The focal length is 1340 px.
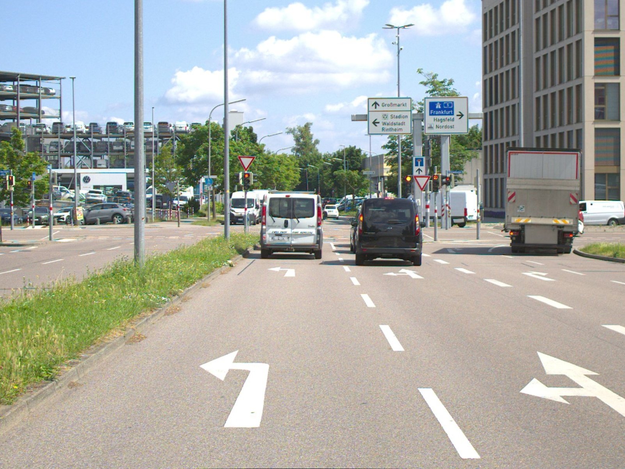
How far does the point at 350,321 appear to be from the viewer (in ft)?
58.5

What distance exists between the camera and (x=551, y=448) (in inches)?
344

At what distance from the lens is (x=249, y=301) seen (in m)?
21.1

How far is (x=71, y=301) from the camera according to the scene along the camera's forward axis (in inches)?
665

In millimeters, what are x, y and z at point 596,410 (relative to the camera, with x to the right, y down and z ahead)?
(2175, 1336, 10303)

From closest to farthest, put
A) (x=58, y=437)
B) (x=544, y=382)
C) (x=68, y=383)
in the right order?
(x=58, y=437) → (x=68, y=383) → (x=544, y=382)

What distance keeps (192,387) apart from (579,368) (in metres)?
3.83

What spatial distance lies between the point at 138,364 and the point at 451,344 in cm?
378

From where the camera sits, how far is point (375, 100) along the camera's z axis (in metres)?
63.0

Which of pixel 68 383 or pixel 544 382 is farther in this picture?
pixel 544 382

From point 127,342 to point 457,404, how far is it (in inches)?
188

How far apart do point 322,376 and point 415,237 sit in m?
23.8

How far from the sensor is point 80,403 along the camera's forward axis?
34.4 ft

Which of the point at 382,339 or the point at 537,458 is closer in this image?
the point at 537,458

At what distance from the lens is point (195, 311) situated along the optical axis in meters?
19.2

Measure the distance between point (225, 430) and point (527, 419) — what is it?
88.1 inches

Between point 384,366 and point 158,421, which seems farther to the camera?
point 384,366

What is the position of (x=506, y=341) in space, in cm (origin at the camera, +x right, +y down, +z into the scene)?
(223, 121, 1543)

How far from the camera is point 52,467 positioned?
25.7 ft

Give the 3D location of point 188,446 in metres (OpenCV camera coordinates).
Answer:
(-0.80, 1.35, 8.59)

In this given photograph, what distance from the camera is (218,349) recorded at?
14383mm

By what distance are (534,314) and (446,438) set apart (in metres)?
10.4

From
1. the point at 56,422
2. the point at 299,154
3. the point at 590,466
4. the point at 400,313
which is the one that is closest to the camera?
the point at 590,466
